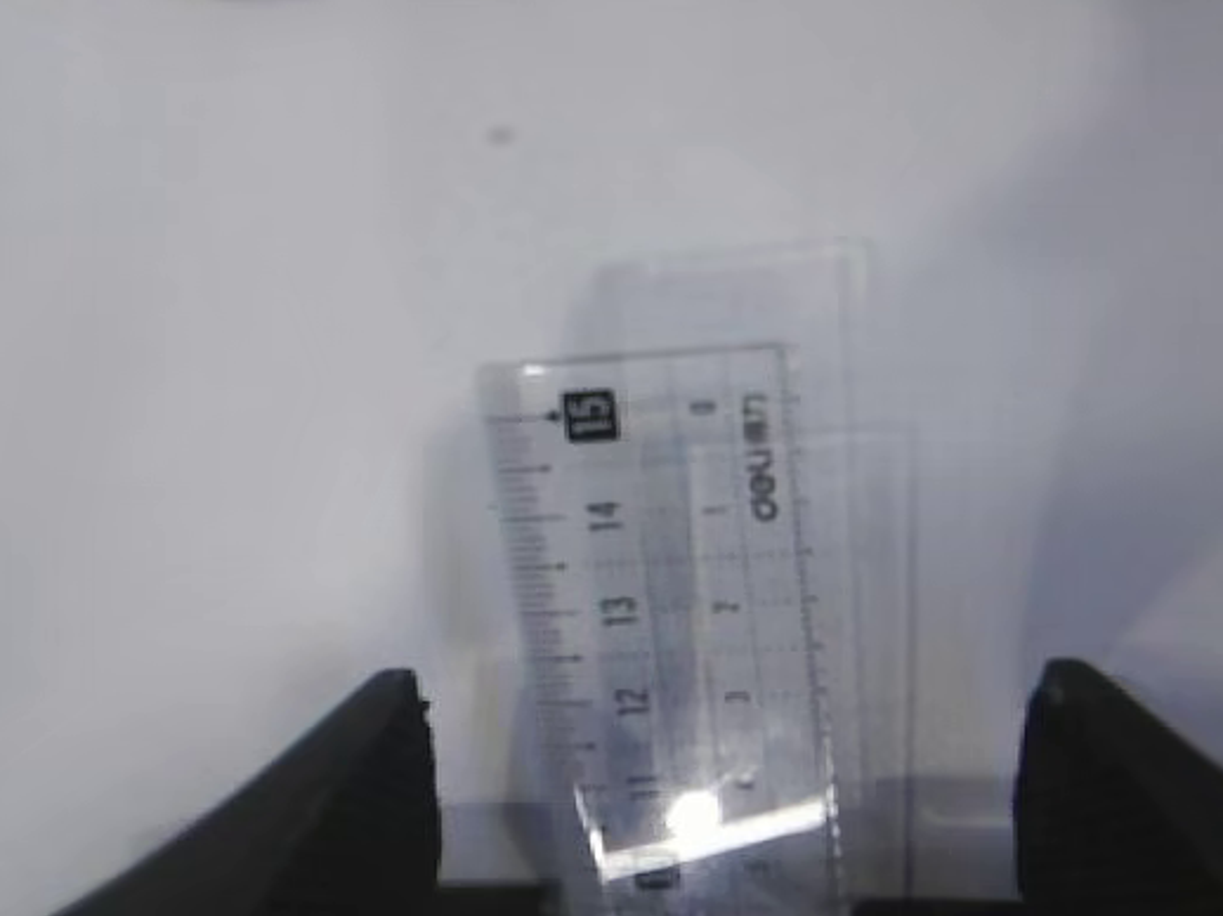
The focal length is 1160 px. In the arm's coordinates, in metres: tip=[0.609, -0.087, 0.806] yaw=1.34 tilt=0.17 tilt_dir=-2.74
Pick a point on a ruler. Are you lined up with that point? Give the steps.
Ruler: pixel (678, 643)
Spot straight below the gripper: (717, 698)
Error right in the image ~ -0.004 m
Error up in the image ~ 0.009 m
Image right, in the arm's axes = (cos(yaw), sin(yaw)) = (cos(1.34), sin(1.34)) = (0.229, 0.973)
Image up, in the arm's axes = (-sin(yaw), cos(yaw)) = (-0.973, 0.229)
Move = error right * image right + error up * image up = -0.004 * (0.229, 0.973) + 0.009 * (-0.973, 0.229) = (-0.010, -0.002) m
Goal = tip + move = (0.609, -0.087) + (-0.010, -0.002) = (0.599, -0.089) m
Distance to move = sqrt((-0.010)**2 + (-0.002)**2) = 0.010 m
Lined up (within 0.02 m)? 0.010 < 0.02, so yes
